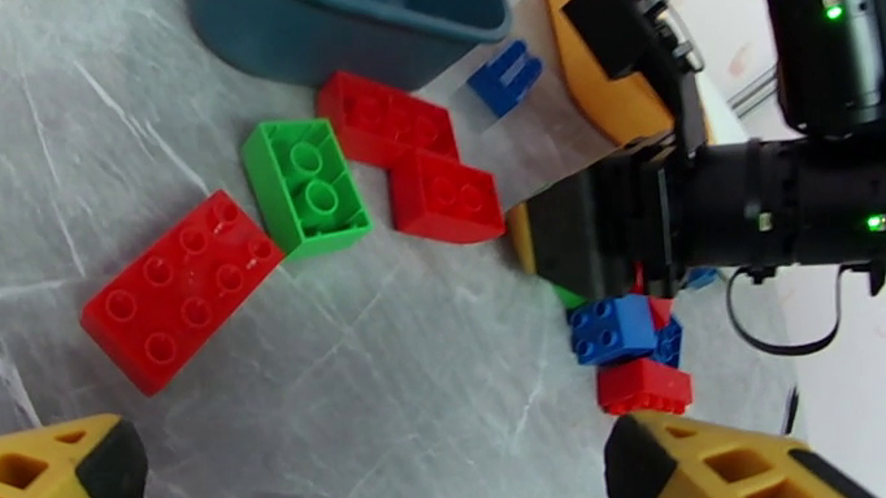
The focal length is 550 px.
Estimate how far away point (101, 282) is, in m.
0.15
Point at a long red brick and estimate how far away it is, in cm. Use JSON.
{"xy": [179, 288], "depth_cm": 15.3}
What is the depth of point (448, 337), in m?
0.23
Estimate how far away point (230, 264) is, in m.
0.16
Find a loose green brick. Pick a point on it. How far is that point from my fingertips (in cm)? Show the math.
Where the fingertips would meet: at (392, 450), depth ≈ 9.0 cm
Loose green brick: at (305, 183), depth ≈ 20.0 cm
Ahead = object depth − fingertip depth = 20.0 − 9.0 = 11.0 cm
Right of the fingertips ≈ -2.9 cm
Down from the fingertips ≈ -4.8 cm
Total distance = √(ahead² + right² + down²) = √(11.0² + (-2.9)² + (-4.8)²) = 12.3 cm
